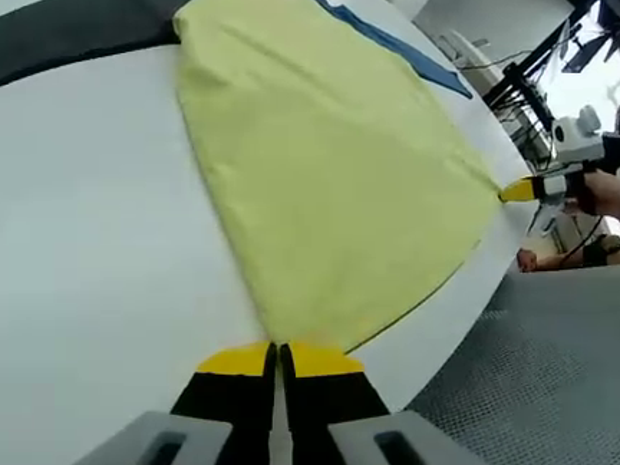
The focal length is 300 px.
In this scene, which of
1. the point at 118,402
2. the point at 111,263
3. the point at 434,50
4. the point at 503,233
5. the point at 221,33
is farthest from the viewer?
the point at 434,50

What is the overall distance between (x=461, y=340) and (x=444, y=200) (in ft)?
0.414

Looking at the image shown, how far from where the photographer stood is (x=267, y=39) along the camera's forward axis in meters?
0.232

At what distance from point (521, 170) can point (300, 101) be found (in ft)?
1.885

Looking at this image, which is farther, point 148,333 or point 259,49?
point 259,49

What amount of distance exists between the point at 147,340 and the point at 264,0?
365 mm

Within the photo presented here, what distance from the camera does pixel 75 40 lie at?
5.26 inches

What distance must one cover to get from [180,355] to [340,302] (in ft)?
0.276

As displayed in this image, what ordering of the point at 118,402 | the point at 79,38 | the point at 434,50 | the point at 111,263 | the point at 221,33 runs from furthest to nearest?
the point at 434,50 → the point at 221,33 → the point at 79,38 → the point at 111,263 → the point at 118,402

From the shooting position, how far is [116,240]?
11.2 centimetres

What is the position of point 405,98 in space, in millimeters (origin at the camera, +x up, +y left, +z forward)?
(156, -117, 322)

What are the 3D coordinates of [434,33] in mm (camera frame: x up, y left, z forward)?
(3191, -2159, 3896)

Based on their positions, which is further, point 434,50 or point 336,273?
point 434,50

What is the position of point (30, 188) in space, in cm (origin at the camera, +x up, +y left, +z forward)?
(1.8, 12.9, 9.5)

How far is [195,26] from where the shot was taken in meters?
0.193

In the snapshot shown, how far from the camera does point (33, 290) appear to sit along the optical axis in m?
0.082

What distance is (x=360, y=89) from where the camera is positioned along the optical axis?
0.891 feet

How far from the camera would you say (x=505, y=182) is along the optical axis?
0.411 meters

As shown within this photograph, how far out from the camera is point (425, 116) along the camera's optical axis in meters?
0.328

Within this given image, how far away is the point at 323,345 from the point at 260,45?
0.235m

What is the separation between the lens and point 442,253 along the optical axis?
8.70 inches

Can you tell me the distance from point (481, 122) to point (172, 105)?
563 mm

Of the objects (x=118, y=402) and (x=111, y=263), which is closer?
(x=118, y=402)
